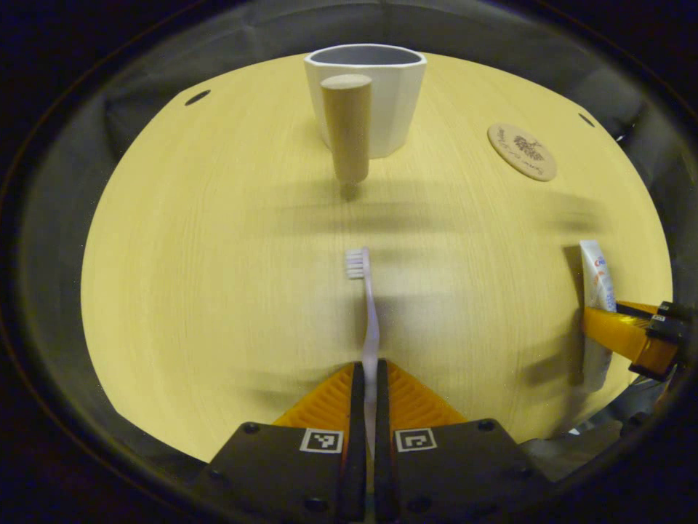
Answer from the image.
Q1. Could you estimate how far the pale wood tabletop @ 203,276 is from the camera?
(1) 75 mm (2) 152 mm
A1. 2

Q2. Between pixel 457,341 and the pale wood tabletop @ 203,276, what's the distance?
(1) 188 mm (2) 342 mm (3) 57 mm (4) 103 mm
A2. 1

Q3. Give the depth of pixel 543,318 relative to the camera.
(1) 128 mm (2) 61 mm (3) 29 mm
A3. 1

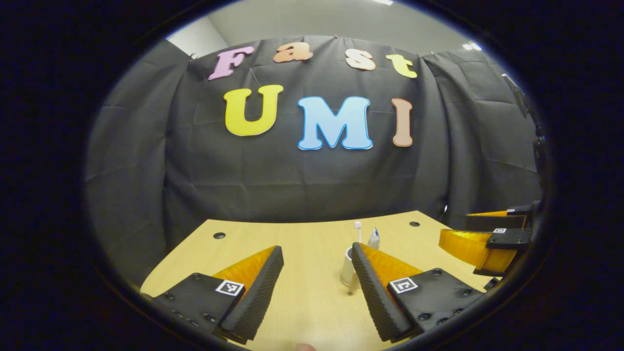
Q4. Could you estimate how far pixel 411,194 is from the camera?
(1) 1712 mm (2) 828 mm (3) 401 mm
A4. 2

Q5. Between pixel 418,254 and pixel 411,194, what's the distance?
(1) 577 mm (2) 897 mm
A5. 1

Q6. Give the depth of pixel 419,122 relative to the camera.
(1) 1304 mm (2) 722 mm
A6. 2

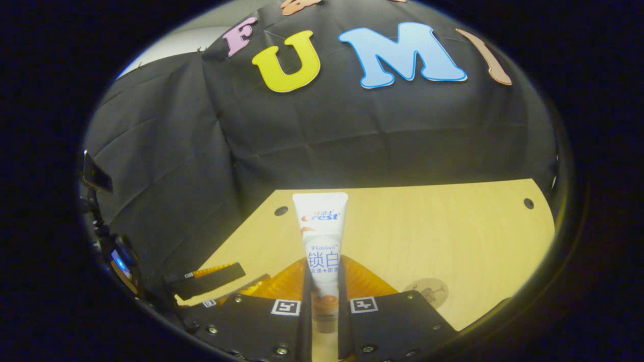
Q7. Could you estimate how far pixel 303,225 is from the camera?
(1) 114 mm (2) 248 mm
A7. 1

Q8. Between pixel 347,180 and the round coaster @ 426,292, what's the distance?
(1) 2075 mm (2) 550 mm (3) 1068 mm
A8. 2

Q9. Give the depth of the round coaster @ 426,292 relative to the camera.
(1) 368 mm (2) 773 mm (3) 175 mm
A9. 3

